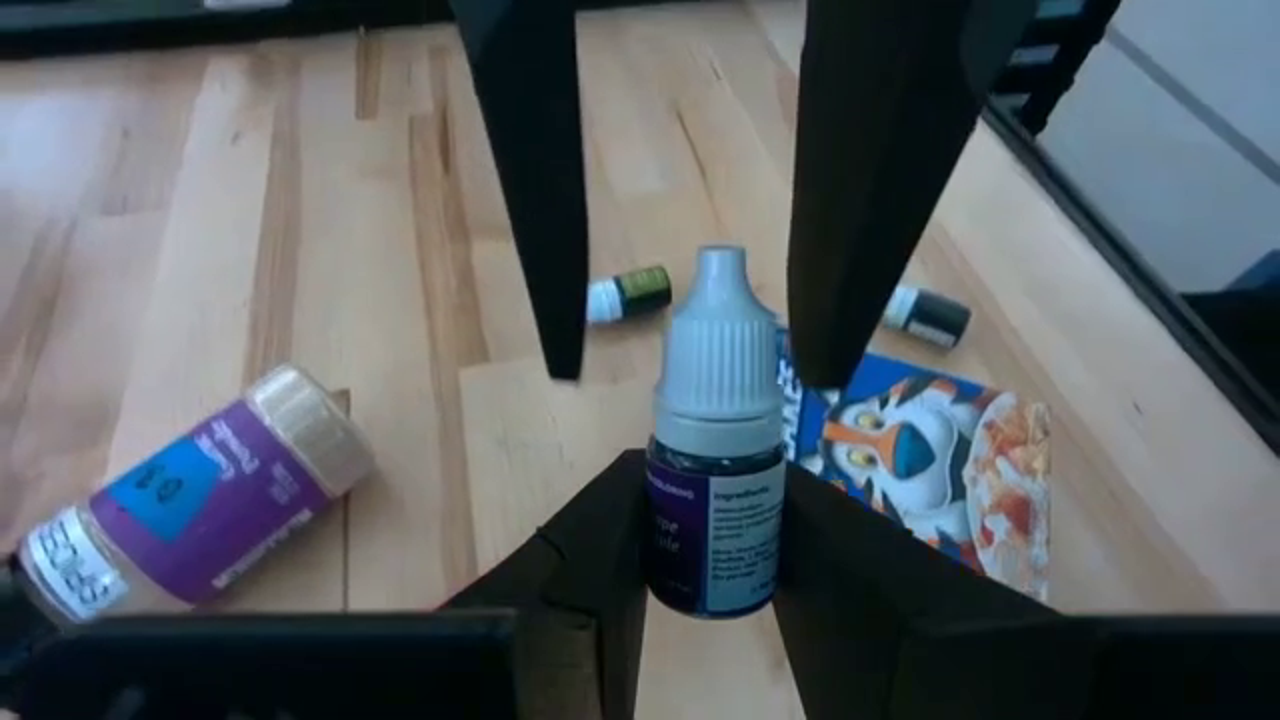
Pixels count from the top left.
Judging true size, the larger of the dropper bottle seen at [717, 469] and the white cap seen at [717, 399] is the dropper bottle.
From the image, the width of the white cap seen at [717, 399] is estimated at 1.4 cm.
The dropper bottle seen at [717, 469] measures 1.6 cm across.
